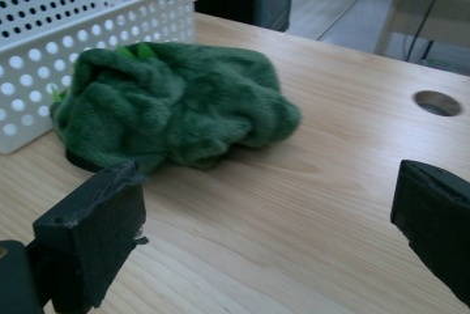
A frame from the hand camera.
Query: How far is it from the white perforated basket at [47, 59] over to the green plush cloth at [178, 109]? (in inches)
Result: Around 5.5 in.
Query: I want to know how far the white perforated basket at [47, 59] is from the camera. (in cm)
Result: Around 24.3 cm.
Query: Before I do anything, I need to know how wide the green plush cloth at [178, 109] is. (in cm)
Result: Around 9.3 cm.
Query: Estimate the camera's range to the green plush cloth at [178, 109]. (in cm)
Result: Around 20.0 cm.
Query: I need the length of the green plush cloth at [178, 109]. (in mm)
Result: Around 187 mm.
